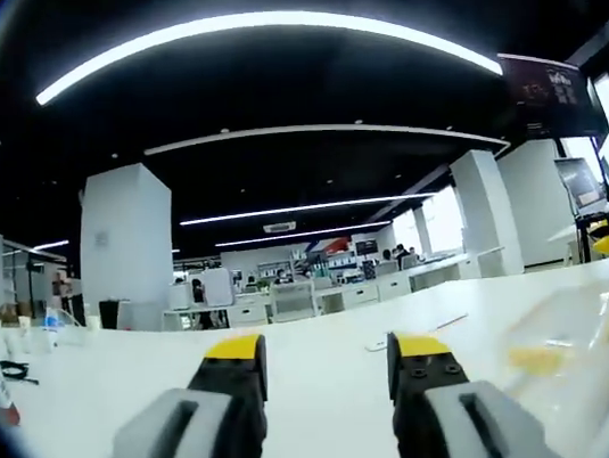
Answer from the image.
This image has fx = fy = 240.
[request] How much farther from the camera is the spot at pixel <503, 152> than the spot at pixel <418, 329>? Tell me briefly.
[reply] 3.09 m behind.
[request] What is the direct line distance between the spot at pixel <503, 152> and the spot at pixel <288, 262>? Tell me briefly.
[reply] Just about 5.44 m.
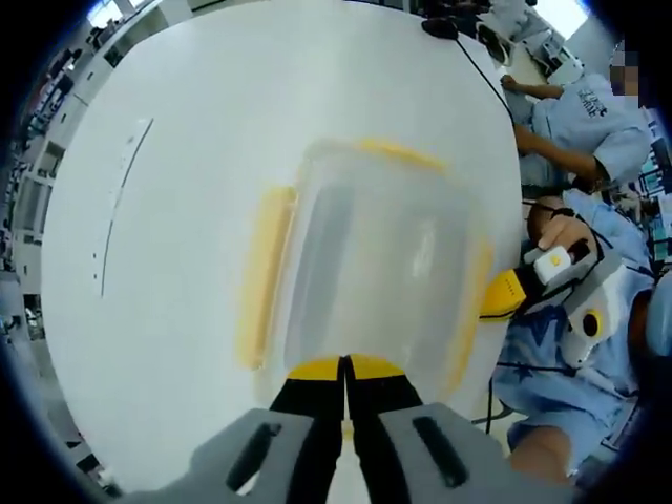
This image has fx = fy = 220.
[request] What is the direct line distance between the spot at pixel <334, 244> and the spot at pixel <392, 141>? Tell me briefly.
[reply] Just about 0.13 m.
